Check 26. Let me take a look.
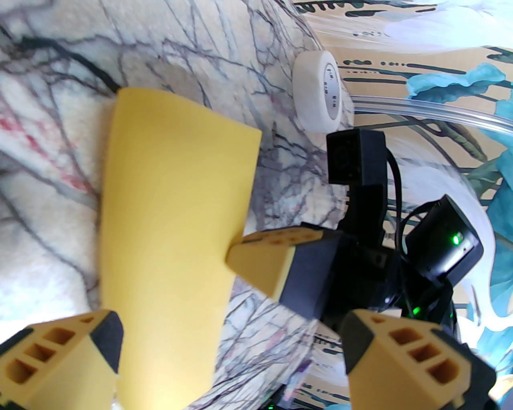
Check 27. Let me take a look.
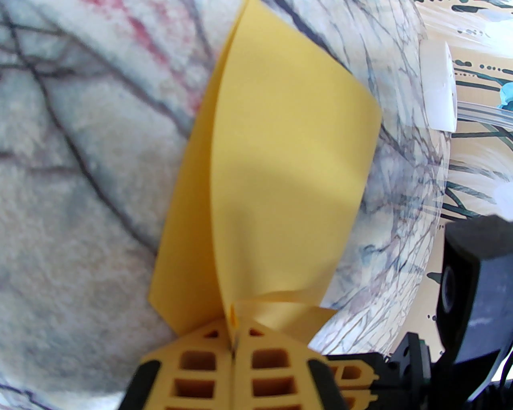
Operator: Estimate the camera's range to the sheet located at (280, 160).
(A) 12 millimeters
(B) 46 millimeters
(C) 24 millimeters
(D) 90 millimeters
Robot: D
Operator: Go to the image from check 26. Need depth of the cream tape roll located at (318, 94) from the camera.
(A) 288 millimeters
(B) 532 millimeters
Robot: A
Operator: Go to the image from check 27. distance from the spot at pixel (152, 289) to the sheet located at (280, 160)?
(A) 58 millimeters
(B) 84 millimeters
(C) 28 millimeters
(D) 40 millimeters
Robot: A
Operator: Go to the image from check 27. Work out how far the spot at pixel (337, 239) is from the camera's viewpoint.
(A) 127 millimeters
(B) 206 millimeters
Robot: A
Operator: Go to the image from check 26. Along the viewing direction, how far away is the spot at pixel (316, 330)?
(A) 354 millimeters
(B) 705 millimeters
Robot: B
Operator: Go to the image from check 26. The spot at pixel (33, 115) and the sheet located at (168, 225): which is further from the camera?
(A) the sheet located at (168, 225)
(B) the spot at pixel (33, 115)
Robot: A
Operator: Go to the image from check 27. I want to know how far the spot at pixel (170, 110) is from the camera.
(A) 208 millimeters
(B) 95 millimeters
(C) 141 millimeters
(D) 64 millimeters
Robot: D
